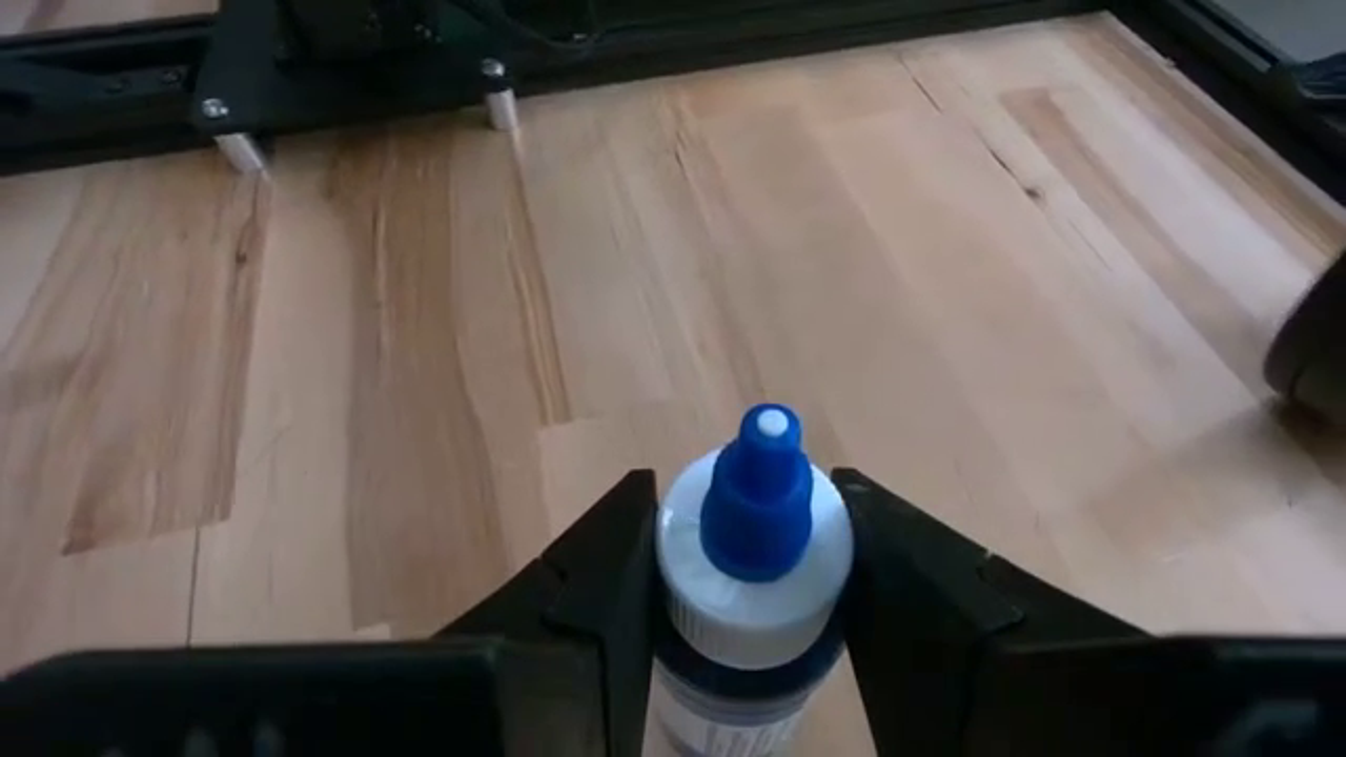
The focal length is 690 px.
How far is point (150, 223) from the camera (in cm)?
26.6
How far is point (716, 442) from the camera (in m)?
0.209
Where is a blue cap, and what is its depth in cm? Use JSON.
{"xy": [753, 507], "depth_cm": 8.0}
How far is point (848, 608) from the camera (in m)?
0.090
